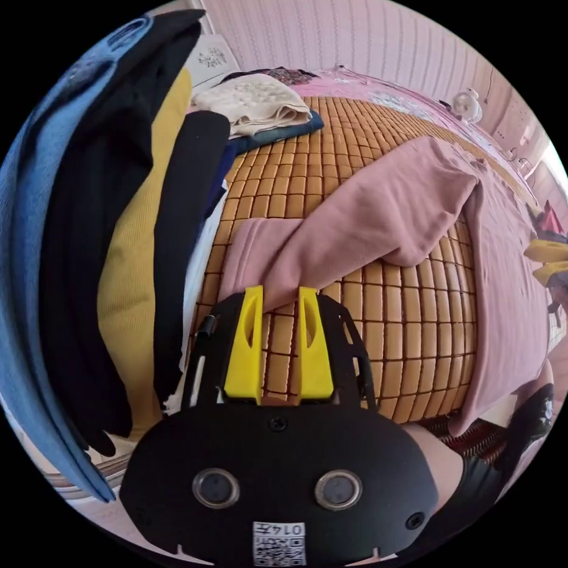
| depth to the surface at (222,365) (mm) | 68 |
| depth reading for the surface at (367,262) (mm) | 176 |
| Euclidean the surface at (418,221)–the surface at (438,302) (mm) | 109 |
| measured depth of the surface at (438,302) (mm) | 158 |
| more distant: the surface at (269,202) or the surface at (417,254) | surface at (269,202) |
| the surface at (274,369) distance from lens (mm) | 166 |
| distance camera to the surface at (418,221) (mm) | 180 |
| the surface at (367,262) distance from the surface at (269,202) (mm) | 155 |
